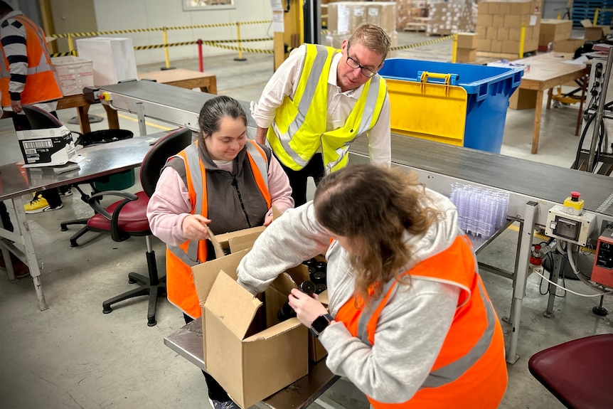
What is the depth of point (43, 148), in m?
3.219
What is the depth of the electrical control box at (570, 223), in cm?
218.6
